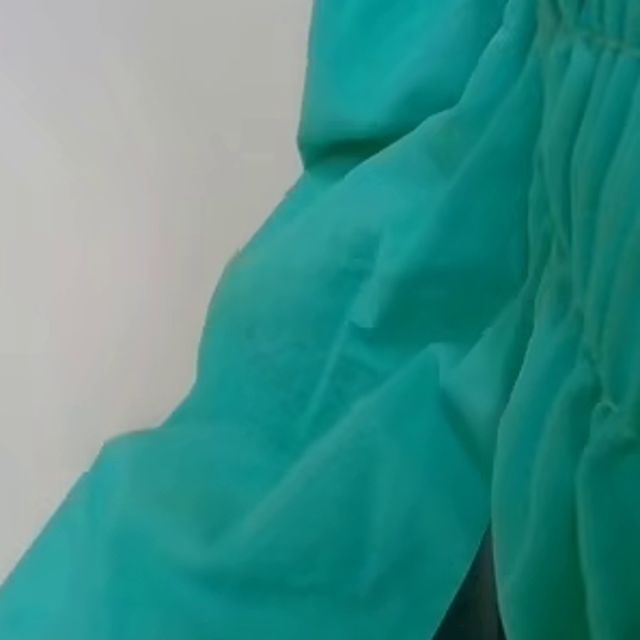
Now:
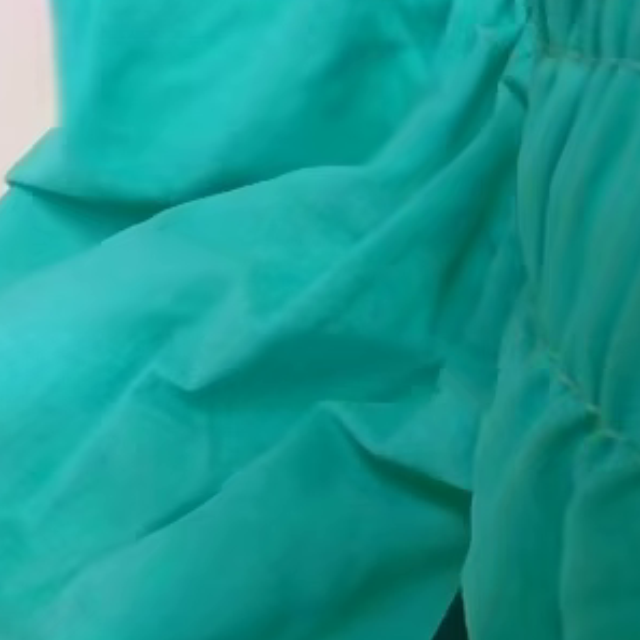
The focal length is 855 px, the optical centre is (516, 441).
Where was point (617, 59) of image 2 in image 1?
moved
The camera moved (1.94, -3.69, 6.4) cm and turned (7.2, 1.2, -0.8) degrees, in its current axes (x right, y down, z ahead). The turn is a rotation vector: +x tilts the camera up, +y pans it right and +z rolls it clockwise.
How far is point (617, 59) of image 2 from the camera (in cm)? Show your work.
Match in image 1: it moved, so can't triangulate
Depth by eye ≈ 6.8 cm
